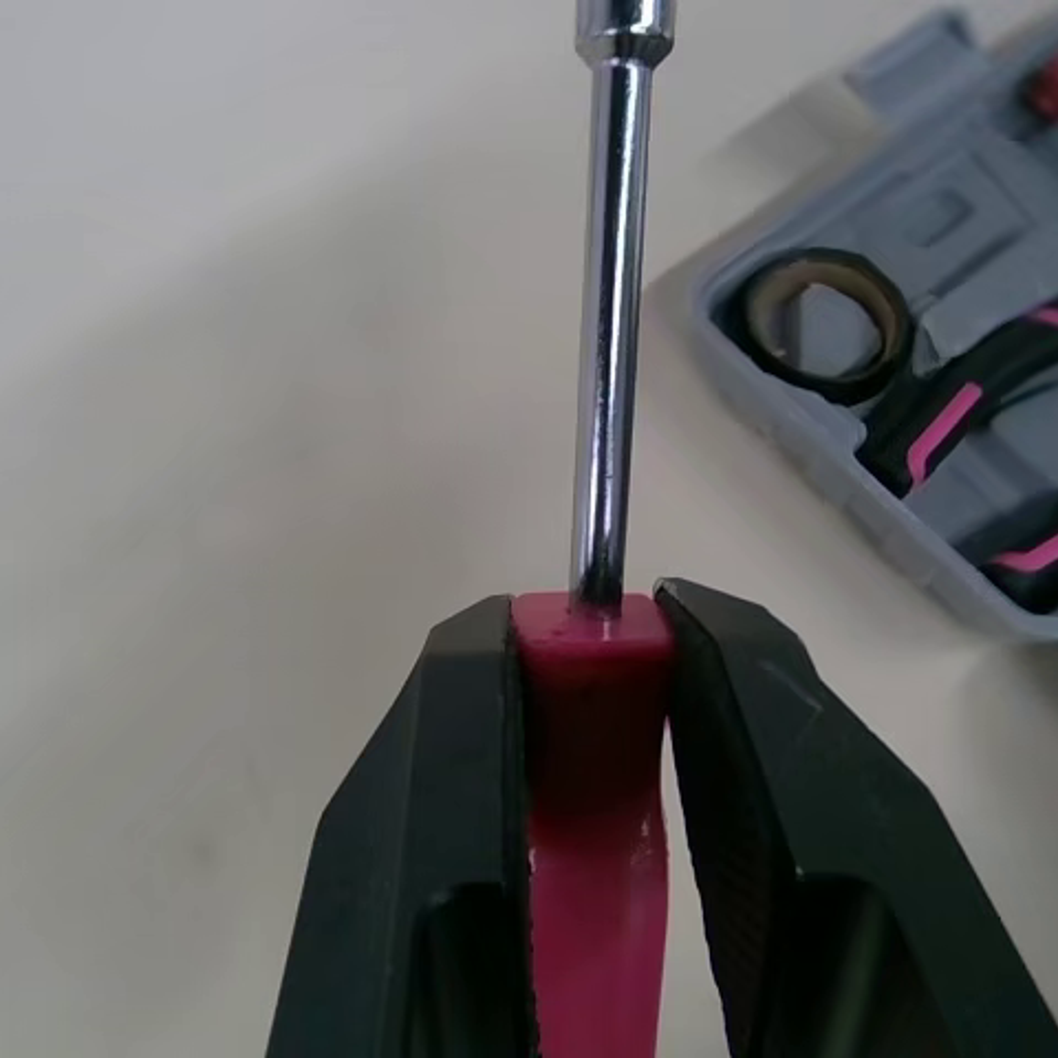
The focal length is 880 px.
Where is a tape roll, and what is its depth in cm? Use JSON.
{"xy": [847, 274], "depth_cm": 21.7}
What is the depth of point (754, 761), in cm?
6.7
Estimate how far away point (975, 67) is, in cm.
24.8
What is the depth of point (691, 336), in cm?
21.3
